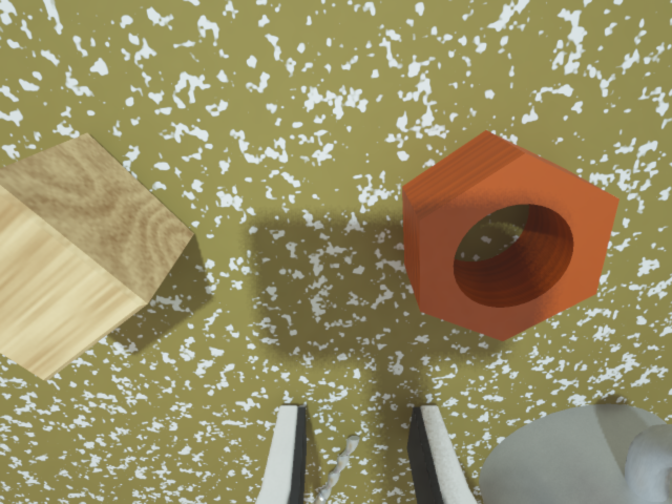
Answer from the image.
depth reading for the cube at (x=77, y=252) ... 6.8 cm
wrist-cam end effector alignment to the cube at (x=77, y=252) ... Left by 5.2 cm, then up by 8.2 cm
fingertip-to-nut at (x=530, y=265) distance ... 7.7 cm
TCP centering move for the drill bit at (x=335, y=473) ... Left by 0.7 cm, then down by 2.3 cm
